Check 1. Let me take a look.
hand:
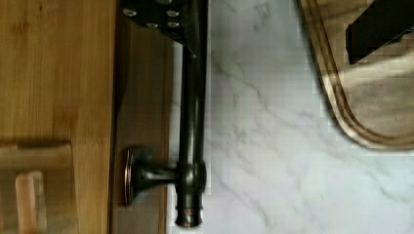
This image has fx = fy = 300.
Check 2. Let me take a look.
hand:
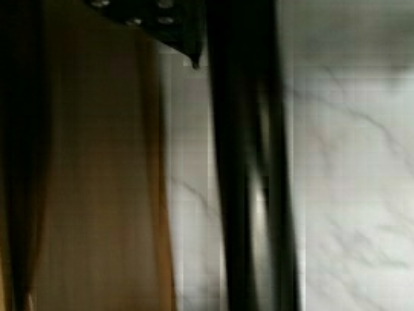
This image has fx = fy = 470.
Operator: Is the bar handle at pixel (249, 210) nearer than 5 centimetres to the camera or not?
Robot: no
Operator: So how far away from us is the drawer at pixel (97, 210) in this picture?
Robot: 14.5 centimetres
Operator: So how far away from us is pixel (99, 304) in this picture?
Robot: 14.2 centimetres
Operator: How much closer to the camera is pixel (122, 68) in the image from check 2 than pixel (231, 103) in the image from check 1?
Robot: 15.2 centimetres
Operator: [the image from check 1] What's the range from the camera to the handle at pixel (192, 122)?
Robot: 25.2 centimetres
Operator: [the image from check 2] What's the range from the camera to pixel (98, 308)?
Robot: 14.1 centimetres
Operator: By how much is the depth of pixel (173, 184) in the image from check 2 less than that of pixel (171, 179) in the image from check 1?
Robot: 3.5 centimetres
